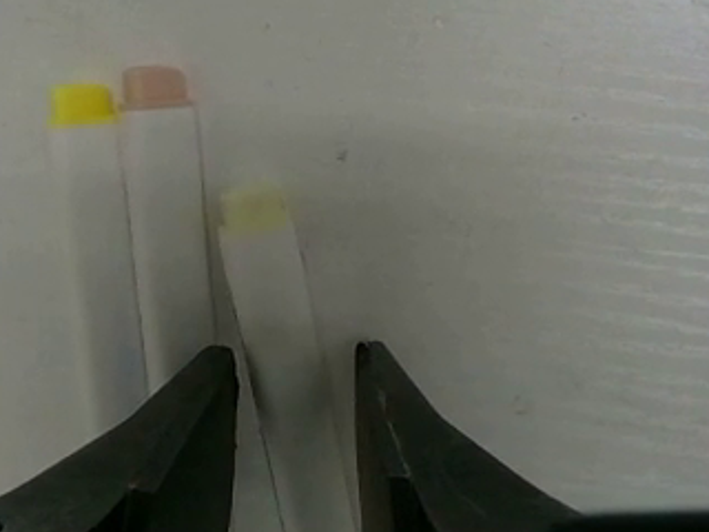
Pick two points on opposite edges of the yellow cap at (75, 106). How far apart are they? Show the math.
True span ≈ 1.0 cm
Endpoints: (54, 106), (114, 106)
Apparent span = 114 - 54 = 60 px
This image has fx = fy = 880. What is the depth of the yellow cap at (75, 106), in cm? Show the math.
Depth = focal length × true span / apparent span = 880 × 1.0 / 60 = 14.7 cm
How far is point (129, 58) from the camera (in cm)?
15.0
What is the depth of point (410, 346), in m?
0.149
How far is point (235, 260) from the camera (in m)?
0.149
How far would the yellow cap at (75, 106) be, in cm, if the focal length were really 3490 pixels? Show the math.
Depth = focal length × true span / apparent span = 3490 × 1.0 / 60 = 58.2 cm
